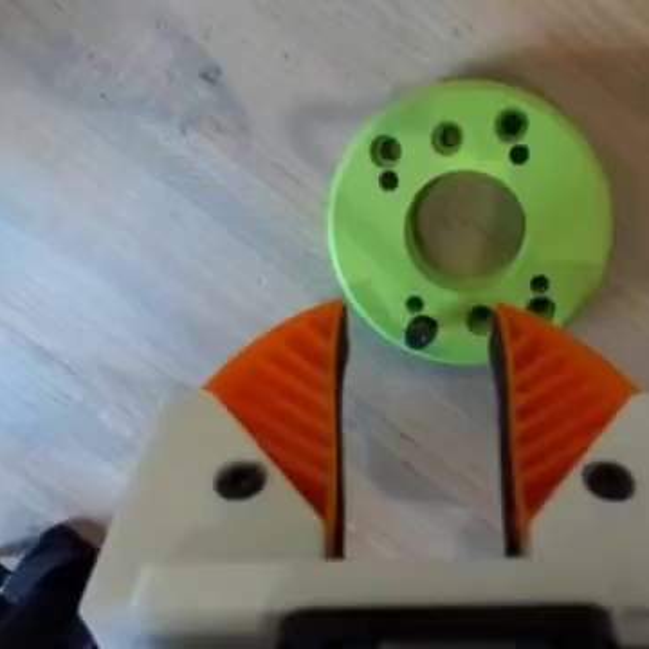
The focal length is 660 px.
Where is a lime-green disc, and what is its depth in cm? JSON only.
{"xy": [478, 127], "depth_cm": 20.1}
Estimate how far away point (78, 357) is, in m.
0.269
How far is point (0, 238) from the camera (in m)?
0.260
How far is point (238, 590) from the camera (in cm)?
11.4
